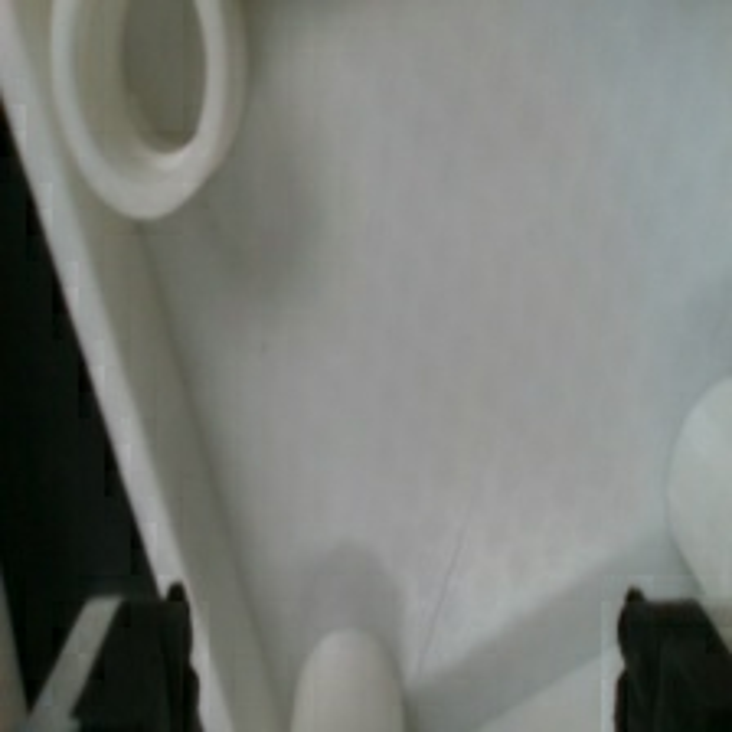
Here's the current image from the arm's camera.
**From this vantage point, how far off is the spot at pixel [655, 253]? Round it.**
Around 13 centimetres.

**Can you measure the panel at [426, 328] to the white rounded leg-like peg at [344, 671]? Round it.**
Around 6 centimetres.

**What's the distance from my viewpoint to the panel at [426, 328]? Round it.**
Around 14 centimetres.

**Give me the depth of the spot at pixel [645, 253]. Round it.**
Around 13 centimetres.

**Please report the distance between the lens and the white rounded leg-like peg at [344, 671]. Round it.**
Around 14 centimetres.

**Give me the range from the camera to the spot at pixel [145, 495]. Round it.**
Around 11 centimetres.

